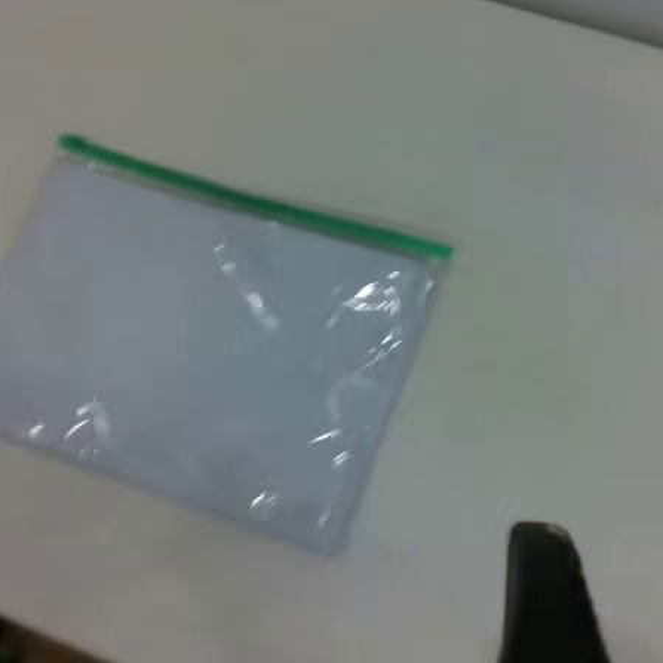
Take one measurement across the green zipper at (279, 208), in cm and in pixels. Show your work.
Real span ≈ 32.3 cm
Edges: (59, 143), (447, 258)
Span in the image = √((447 − 59)² + (258 − 143)²) = 405 px
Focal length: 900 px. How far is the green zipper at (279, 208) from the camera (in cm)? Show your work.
Distance from the camera = focal length × real span / span in the image = 900 × 32.3 / 405 = 71.8 cm
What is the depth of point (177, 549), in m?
0.619
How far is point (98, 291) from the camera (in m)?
0.681
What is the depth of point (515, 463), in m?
0.612
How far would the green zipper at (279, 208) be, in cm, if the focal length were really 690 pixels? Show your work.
Distance from the camera = focal length × real span / span in the image = 690 × 32.3 / 405 = 55.0 cm
